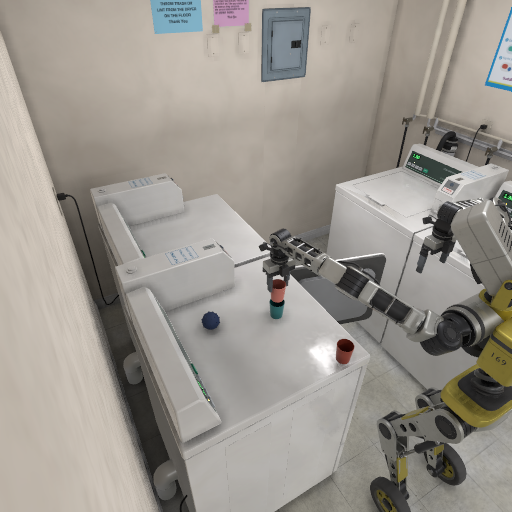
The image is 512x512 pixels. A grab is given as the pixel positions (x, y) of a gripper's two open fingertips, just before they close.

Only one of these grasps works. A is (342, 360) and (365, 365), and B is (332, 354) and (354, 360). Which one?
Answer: B

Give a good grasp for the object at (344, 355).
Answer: [[330, 355], [357, 358]]

